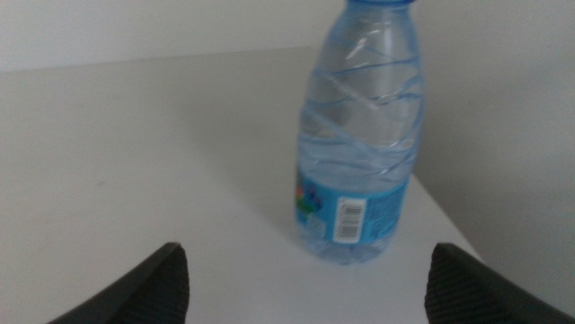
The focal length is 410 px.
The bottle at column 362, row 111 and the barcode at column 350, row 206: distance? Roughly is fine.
Roughly 5 centimetres

